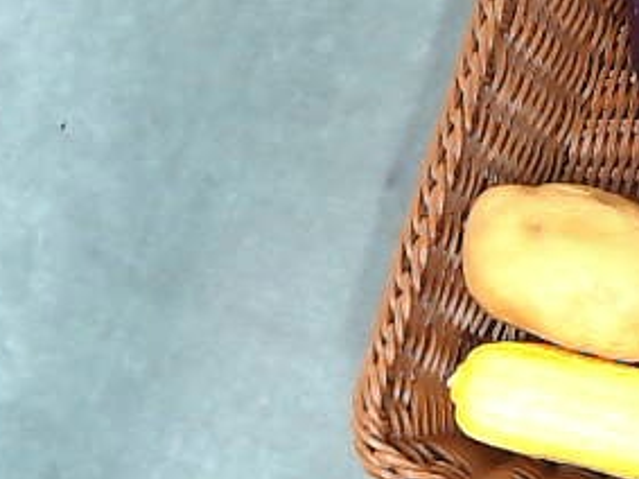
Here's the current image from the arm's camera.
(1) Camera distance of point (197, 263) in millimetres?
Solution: 485
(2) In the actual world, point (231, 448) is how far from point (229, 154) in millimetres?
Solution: 141
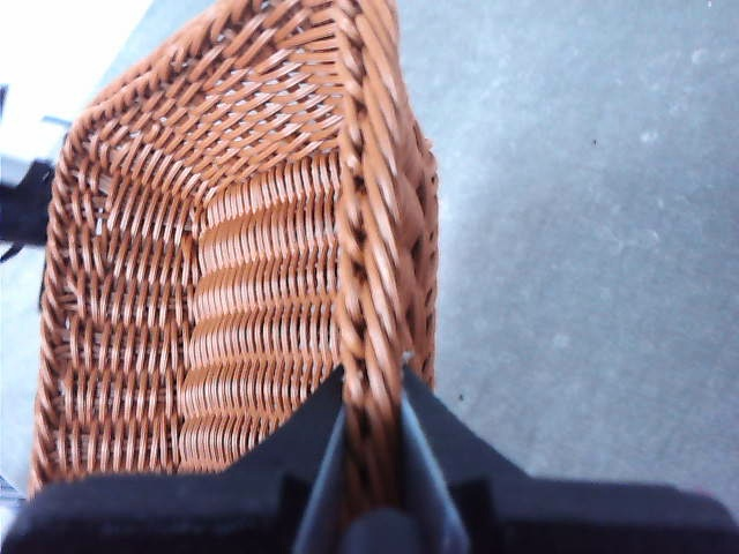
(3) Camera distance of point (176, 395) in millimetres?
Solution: 265
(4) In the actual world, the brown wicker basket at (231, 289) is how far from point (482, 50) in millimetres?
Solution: 395
